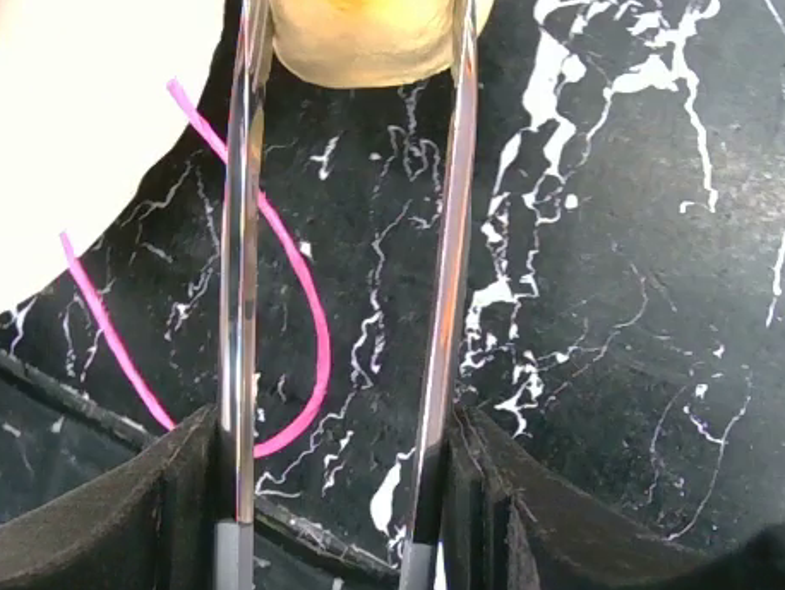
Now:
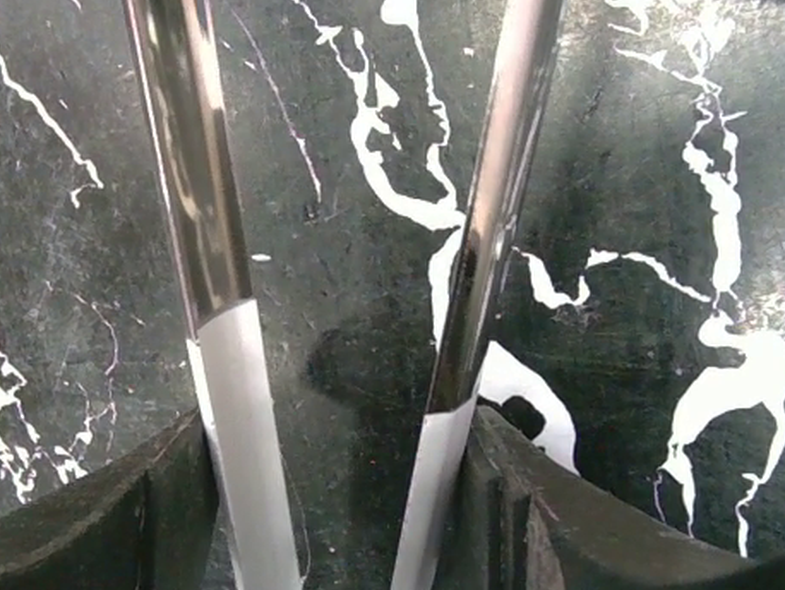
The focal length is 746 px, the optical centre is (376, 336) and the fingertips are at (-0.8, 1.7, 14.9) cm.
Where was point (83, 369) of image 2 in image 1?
[597, 313]
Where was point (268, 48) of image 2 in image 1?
out of view
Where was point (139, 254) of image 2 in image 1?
[710, 266]
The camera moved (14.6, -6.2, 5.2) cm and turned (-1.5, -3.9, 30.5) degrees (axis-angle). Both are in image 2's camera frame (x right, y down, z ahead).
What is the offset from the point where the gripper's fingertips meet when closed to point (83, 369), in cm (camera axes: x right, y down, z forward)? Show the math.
Match in image 1: (597, 313)
Lens distortion: small
Without the rotation = (597, 313) rotated by (1.5, 3.9, -30.5) degrees = (603, 168)
Parallax in x = 603 - 83 = 520 px
Pixels from centre = 603 - 376 = 227 px
Depth = (focal length * move right - pixels from centre * move ahead) / parallax = (746 * 14.6 - 227 * 5.2) / 520 = (10891.6 - 1180.4) / 520 = 9711.2 / 520 = 18.7 cm
Right of the camera = (x - centre x) * depth / focal length = (83 - 376) * 18.7 / 746 = -7.3 cm
Down from the camera = (y - centre y) * depth / focal length = (369 - 336) * 18.7 / 746 = 0.8 cm
From the fingertips = (right, down, depth) - fingertips = (-7.3, 0.8, 18.7) - (-0.8, 1.7, 14.9) = (-6.5, -0.9, 3.8) cm
If I closed now, would that point be between the fingertips? no
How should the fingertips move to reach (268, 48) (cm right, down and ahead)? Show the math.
Match in image 1: out of view, so can't triangulate
Depth ≈ 14.7 cm
Right of the camera = (x - centre x) * depth / focal length = (268 - 376) * 14.7 / 746 = -2.1 cm
Down from the camera = (y - centre y) * depth / focal length = (48 - 336) * 14.7 / 746 = -5.7 cm
From the fingertips = (right, down, depth) - fingertips = (-2.1, -5.7, 14.7) - (-0.8, 1.7, 14.9) = (-1.3, -7.4, -0.2) cm
If I closed now, would that point be between the fingertips? no
